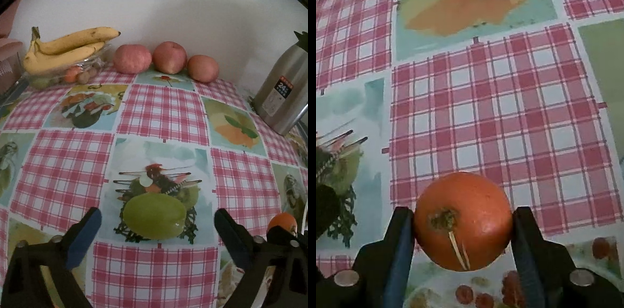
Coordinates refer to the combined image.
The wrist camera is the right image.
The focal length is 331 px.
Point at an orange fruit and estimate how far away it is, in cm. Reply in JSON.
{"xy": [464, 222], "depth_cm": 10.2}
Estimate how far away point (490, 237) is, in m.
0.103
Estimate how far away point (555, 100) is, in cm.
17.6
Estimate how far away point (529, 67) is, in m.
0.190
